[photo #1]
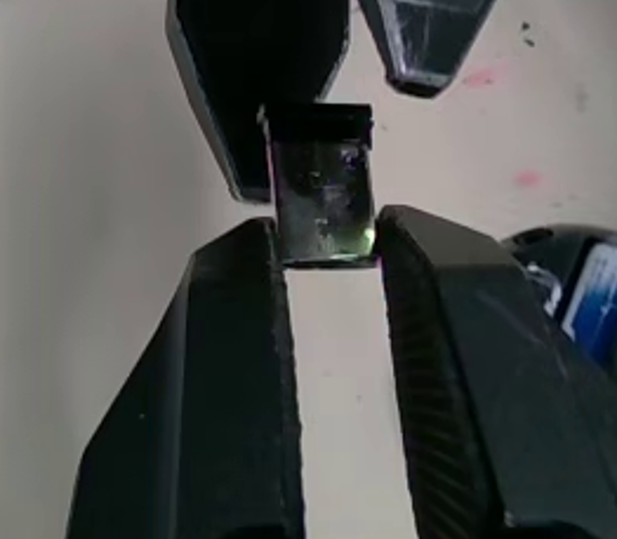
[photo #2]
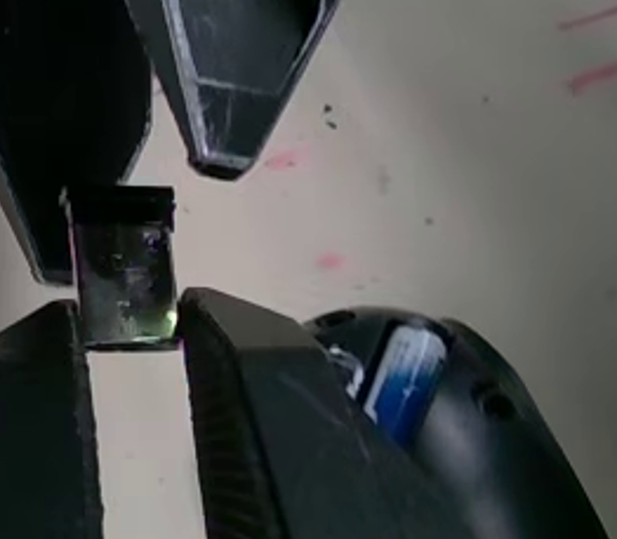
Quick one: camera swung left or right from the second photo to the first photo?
left
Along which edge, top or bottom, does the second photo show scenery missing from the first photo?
top
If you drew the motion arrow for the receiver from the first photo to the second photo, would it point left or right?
left
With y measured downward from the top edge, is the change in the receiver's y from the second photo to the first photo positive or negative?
negative
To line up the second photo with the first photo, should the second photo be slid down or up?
up
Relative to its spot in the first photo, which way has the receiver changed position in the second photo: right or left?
left
